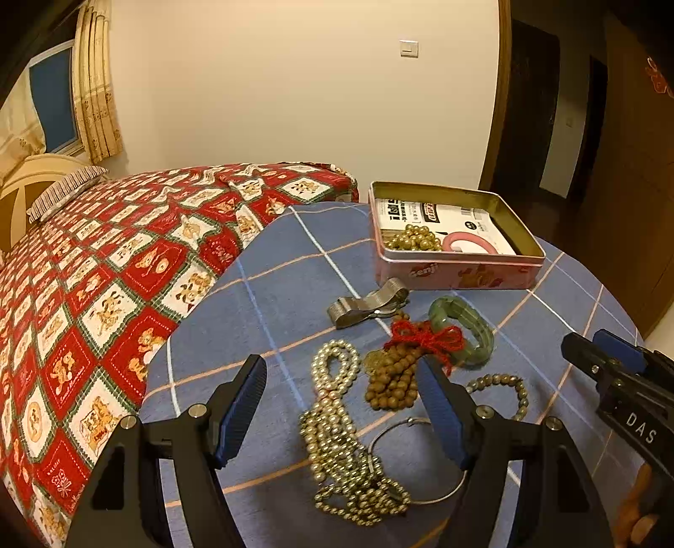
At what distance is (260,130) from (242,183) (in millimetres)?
1205

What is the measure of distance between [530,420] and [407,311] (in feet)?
0.497

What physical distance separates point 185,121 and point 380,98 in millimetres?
1425

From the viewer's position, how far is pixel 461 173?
115.8cm

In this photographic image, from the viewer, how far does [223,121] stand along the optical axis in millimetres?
1324

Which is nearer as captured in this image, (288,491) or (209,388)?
(288,491)

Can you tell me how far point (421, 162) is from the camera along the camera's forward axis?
3.936 feet

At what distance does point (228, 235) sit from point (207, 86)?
1.699 m

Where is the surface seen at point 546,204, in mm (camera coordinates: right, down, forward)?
(2314, -965, 2103)

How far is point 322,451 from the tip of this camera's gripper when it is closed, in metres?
0.067

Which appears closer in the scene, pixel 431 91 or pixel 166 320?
pixel 166 320

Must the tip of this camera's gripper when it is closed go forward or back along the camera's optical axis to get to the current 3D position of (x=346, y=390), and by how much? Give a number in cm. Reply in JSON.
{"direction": "forward", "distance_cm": 4.6}

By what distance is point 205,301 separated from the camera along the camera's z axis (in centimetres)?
23.0

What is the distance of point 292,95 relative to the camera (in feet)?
3.688

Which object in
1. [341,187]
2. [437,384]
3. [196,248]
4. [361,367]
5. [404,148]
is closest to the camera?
[437,384]

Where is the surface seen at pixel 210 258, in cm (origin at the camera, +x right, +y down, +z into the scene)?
(-16.0, -4.0, 29.2)

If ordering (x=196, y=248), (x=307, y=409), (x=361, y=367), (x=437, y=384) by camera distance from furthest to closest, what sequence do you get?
(x=196, y=248) → (x=361, y=367) → (x=307, y=409) → (x=437, y=384)

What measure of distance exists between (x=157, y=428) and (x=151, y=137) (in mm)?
2446

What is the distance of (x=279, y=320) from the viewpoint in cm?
22.0

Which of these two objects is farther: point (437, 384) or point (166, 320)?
point (166, 320)

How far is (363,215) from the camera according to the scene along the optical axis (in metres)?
0.352

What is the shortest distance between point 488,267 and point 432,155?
3.910ft

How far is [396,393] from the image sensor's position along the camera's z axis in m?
0.160

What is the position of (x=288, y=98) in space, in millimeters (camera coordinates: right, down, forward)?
(-286, -1079, 1143)

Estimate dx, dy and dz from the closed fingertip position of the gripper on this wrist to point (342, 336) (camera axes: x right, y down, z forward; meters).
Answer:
(0.002, 0.003, 0.083)

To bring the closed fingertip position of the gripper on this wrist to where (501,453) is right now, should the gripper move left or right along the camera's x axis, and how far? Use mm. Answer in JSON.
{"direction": "right", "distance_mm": 46}

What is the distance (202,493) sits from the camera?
0.041 metres
